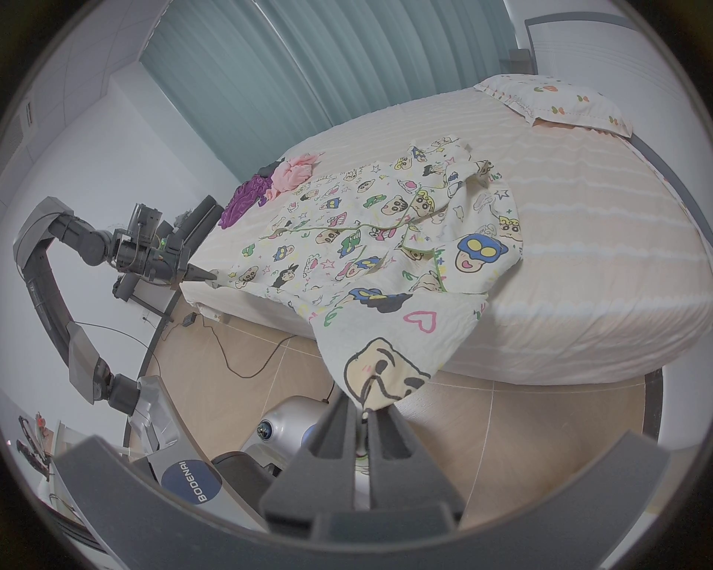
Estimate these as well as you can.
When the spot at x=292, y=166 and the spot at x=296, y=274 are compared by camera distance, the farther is the spot at x=292, y=166.
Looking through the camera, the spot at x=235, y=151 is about 1.813 m away.
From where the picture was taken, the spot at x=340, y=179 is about 0.484 m away.
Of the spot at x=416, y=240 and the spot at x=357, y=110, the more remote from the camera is the spot at x=357, y=110.
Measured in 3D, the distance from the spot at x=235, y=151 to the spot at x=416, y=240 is 2.724 m.
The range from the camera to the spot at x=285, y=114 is 1.389 m.
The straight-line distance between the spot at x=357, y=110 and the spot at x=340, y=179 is 1.428 m.
